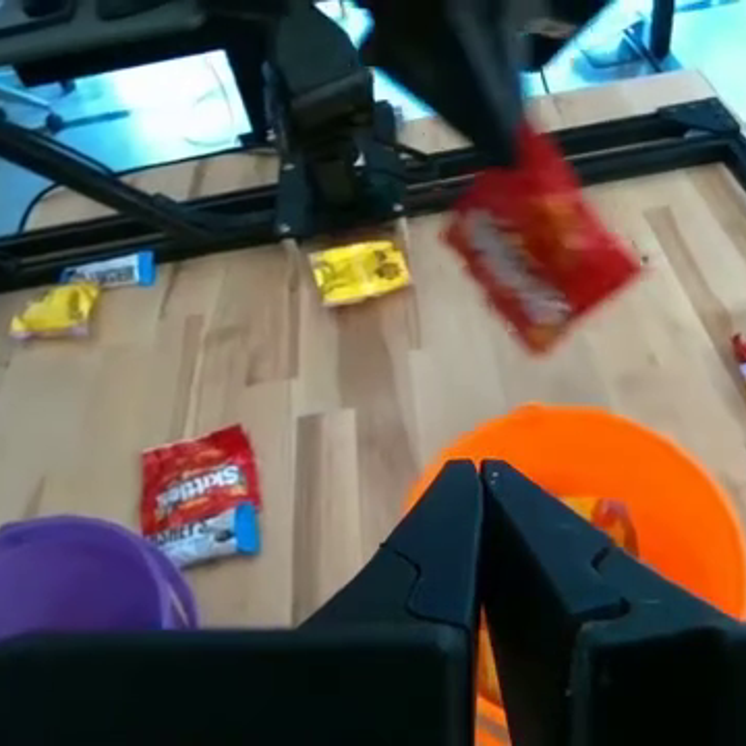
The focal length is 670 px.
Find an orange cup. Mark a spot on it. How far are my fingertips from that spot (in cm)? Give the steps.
Where the fingertips would meet: at (486, 486), depth ≈ 10.9 cm
Orange cup: at (589, 454), depth ≈ 33.6 cm
Forward = object depth − fingertip depth = 33.6 − 10.9 = 22.7 cm
Right of the fingertips ≈ 7.4 cm
Down from the fingertips ≈ 2.3 cm
Straight-line distance = √(forward² + right² + down²) = √(22.7² + 7.4² + 2.3²) = 24.0 cm
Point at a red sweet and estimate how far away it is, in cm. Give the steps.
Location: (548, 262)
Opposite edges: (481, 172), (590, 308)
Span in pixels = √((590 − 481)² + (308 − 172)²) = 174 px
Actual span ≈ 6.9 cm
Distance from the camera = focal length × actual span / span in pixels = 670 × 6.9 / 174 = 26.6 cm
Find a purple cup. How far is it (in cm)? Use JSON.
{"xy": [65, 572], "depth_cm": 34.9}
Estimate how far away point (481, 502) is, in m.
0.088
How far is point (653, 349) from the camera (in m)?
0.493
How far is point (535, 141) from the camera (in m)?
0.256
